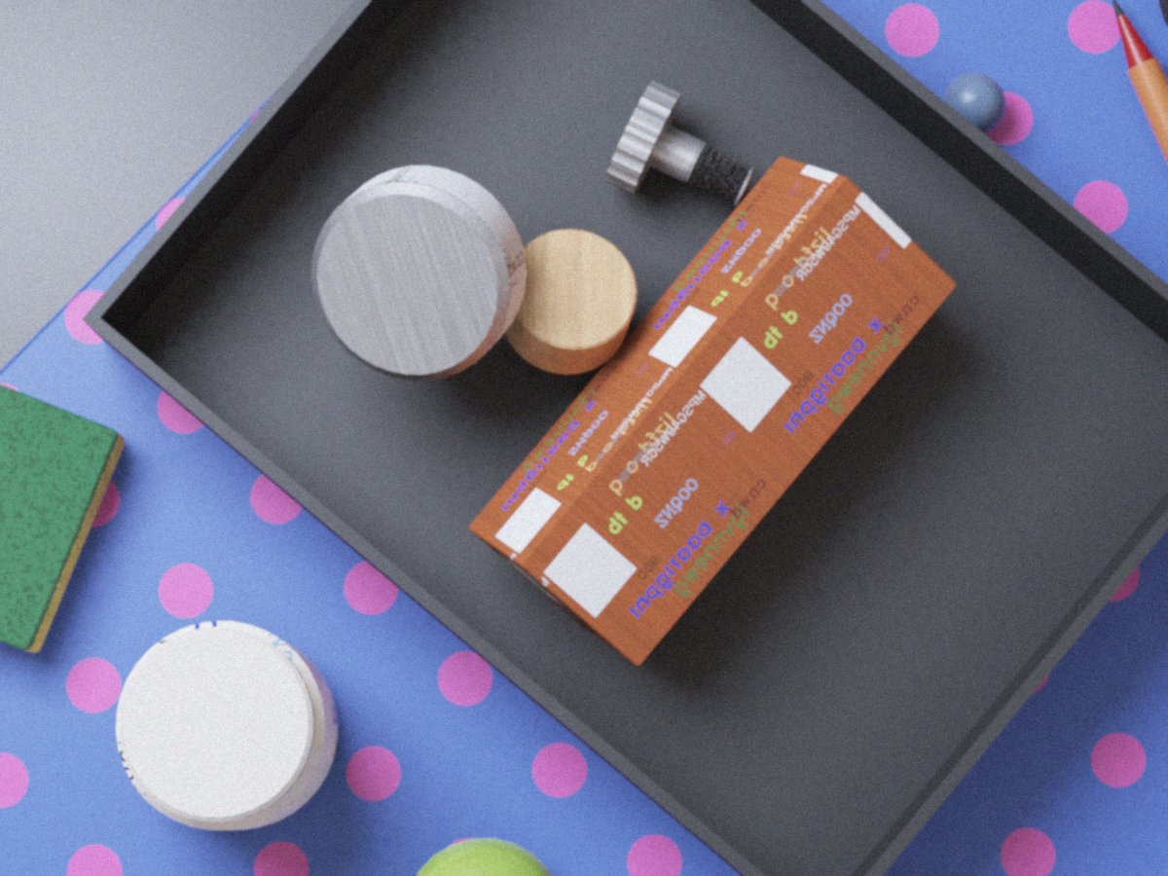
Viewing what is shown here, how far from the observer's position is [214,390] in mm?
1630

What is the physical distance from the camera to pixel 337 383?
163.0 cm

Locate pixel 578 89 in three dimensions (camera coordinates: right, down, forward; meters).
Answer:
(-0.002, -0.152, 1.642)

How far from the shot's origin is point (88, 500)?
5.238 feet

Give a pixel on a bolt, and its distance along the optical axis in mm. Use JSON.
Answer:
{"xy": [672, 151], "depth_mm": 1606}

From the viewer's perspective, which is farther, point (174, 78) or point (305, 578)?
point (174, 78)

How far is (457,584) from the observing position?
5.318ft

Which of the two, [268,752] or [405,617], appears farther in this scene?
[405,617]

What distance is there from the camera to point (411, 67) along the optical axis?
5.392 feet

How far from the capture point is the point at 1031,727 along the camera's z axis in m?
1.617

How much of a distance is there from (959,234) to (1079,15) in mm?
111

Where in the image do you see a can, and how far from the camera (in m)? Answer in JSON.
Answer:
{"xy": [419, 273], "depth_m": 1.538}

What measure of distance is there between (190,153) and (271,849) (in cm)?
83.7

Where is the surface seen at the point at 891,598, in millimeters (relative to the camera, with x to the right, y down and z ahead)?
(132, 69, 1620)

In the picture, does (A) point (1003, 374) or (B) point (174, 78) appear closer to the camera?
(A) point (1003, 374)

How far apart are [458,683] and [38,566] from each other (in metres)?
0.186

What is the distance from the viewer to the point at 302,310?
1633 mm

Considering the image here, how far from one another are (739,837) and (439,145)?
0.326 meters

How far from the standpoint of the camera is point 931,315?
5.355 ft
